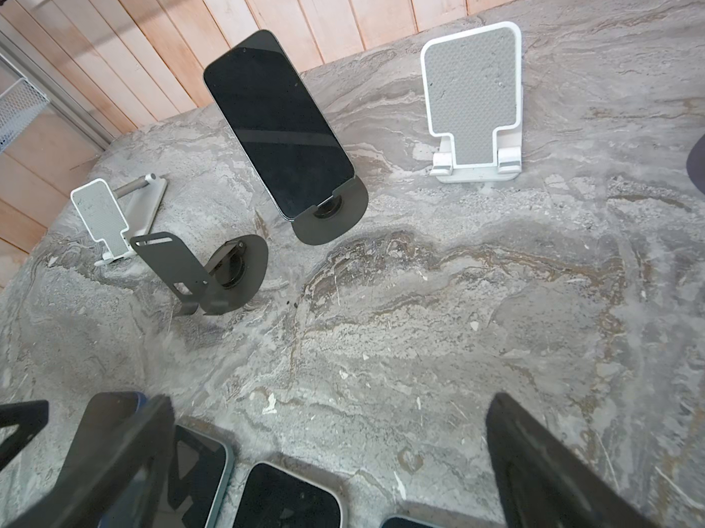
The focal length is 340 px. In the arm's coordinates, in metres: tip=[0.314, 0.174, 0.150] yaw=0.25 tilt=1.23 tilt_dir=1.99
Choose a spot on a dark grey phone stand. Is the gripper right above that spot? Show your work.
Dark grey phone stand: at (239, 279)
Spot straight below the gripper: (431, 473)
Error right in the image ≈ -0.154 m
Error up in the image ≈ 0.157 m
Image right, in the arm's axes = (cos(yaw), sin(yaw)) = (cos(0.25), sin(0.25)) = (0.969, 0.247)
Image up, in the arm's axes = (-sin(yaw), cos(yaw)) = (-0.247, 0.969)
Move = error right × image right + error up × image up = -0.154 × (0.969, 0.247) + 0.157 × (-0.247, 0.969) = (-0.188, 0.114) m
Goal = tip + move = (0.314, 0.174) + (-0.188, 0.114) = (0.126, 0.288) m
Distance to move = √((-0.188)² + 0.114²) = 0.220 m
Lined up (within 0.02 m)? 0.220 ≥ 0.02, so no
